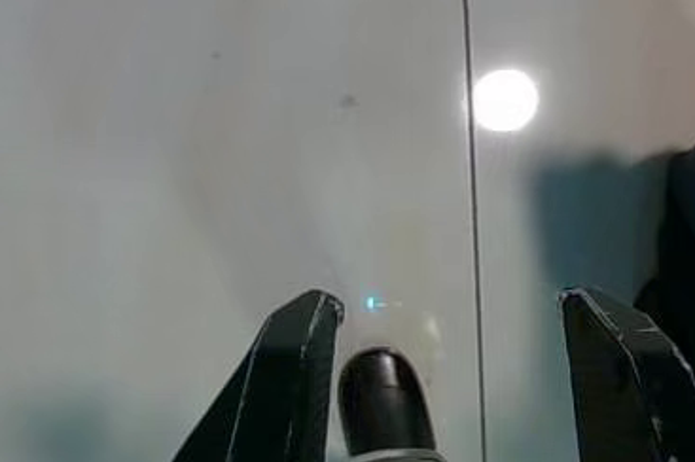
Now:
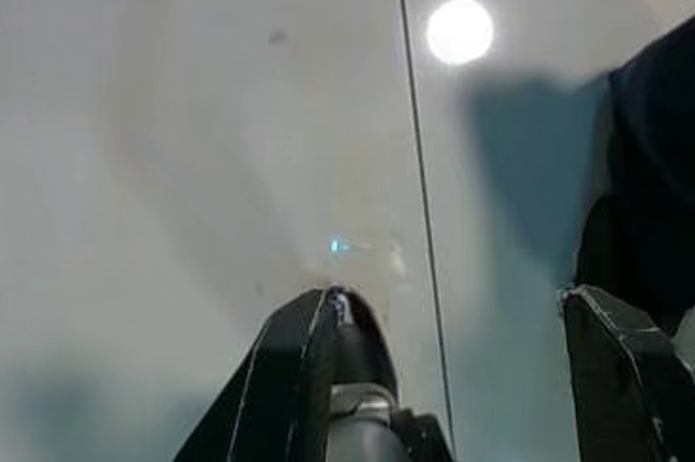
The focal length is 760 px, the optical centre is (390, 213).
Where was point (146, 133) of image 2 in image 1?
[215, 185]
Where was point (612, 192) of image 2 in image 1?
[659, 276]
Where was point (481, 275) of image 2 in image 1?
[529, 349]
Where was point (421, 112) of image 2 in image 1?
[481, 184]
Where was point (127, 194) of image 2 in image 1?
[191, 242]
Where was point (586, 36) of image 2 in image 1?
[647, 122]
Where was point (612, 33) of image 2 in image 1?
[674, 120]
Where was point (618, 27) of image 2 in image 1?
[679, 114]
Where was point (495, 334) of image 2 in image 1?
[538, 409]
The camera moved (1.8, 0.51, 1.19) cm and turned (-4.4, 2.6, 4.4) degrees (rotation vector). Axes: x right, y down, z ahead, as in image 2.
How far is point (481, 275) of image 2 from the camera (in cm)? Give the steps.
In image 1: (529, 349)
Lens distortion: small
With the camera's turn undone = (529, 349) rotated by (4.4, -2.6, -4.4) degrees = (500, 279)
Disparity in x = 500 - 481 = 19 px
Pixels from centre = 500 - 390 = 110 px
Depth = (focal length * move right - pixels from centre * move ahead) / disparity = (760 * 1.8 - 110 * 1.19) / 19 = (1368 - 130.9) / 19 = 1237.1 / 19 = 65.1 cm
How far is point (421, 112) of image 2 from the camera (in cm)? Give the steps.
In image 1: (481, 184)
Lens distortion: small
With the camera's turn undone = (481, 184) rotated by (4.4, -2.6, -4.4) degrees = (442, 120)
Disparity in x = 442 - 421 = 21 px
Pixels from centre = 442 - 390 = 52 px
Depth = (focal length * move right - pixels from centre * move ahead) / disparity = (760 * 1.8 - 52 * 1.19) / 21 = (1368 - 61.88) / 21 = 1306.12 / 21 = 62.2 cm
